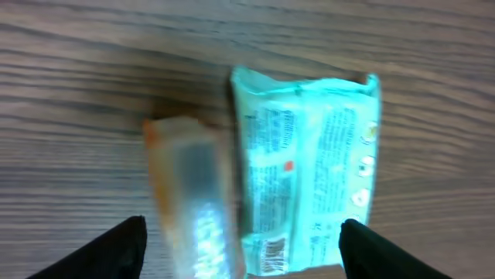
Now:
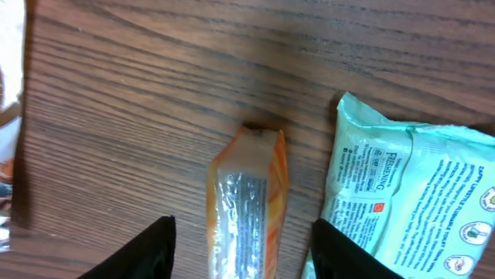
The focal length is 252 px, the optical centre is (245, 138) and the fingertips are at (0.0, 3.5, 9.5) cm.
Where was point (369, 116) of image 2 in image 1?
[261, 82]
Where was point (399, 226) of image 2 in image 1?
[309, 178]
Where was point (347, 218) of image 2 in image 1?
[263, 182]
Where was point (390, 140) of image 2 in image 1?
[282, 100]
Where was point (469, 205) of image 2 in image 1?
[354, 144]
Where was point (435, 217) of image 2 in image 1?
[332, 161]
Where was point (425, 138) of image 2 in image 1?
[310, 94]
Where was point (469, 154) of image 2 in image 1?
[344, 100]
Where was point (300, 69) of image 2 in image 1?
[192, 51]
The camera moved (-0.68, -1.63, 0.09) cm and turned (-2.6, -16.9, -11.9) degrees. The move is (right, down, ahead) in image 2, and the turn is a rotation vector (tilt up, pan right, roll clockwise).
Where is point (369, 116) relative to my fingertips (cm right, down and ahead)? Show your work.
Match in image 1: (261, 82)
Lens distortion: small
Corrected for the turn = (261, 82) rotated by (2.6, 16.9, 11.9) degrees = (353, 78)
Disparity in y = 78 - 116 = -38 px
Pixels from centre = 78 - 138 = -60 px
Depth = (focal length * move down - pixels from centre * move ahead) / disparity = (252 * (-1.63) - (-60) * 0.09) / (-38) = (-410.76 - (-5.4)) / (-38) = -405.36 / (-38) = 10.7 cm
Right of the camera = (x - centre x) * depth / focal length = (369 - 245) * 10.7 / 252 = 5.3 cm
Down from the camera = (y - centre y) * depth / focal length = (116 - 138) * 10.7 / 252 = -0.9 cm
Offset = (right, down, depth) - fingertips = (5.3, -0.9, 10.7) - (0.0, 3.5, 9.5) = (5.3, -4.4, 1.2) cm
Between the fingers? no
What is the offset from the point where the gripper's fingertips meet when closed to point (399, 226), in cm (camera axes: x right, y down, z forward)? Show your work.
Match in image 1: (309, 178)
Lens distortion: small
Corrected for the turn = (309, 178) rotated by (2.6, 16.9, 11.9) degrees = (386, 193)
Disparity in y = 193 - 226 = -33 px
Pixels from centre = 193 - 138 = 55 px
Depth = (focal length * move down - pixels from centre * move ahead) / disparity = (252 * (-1.63) - 55 * 0.09) / (-33) = (-410.76 - 4.95) / (-33) = -415.71 / (-33) = 12.6 cm
Right of the camera = (x - centre x) * depth / focal length = (399 - 245) * 12.6 / 252 = 7.7 cm
Down from the camera = (y - centre y) * depth / focal length = (226 - 138) * 12.6 / 252 = 4.4 cm
Offset = (right, down, depth) - fingertips = (7.7, 4.4, 12.6) - (0.0, 3.5, 9.5) = (7.7, 0.9, 3.1) cm
Between the fingers? no
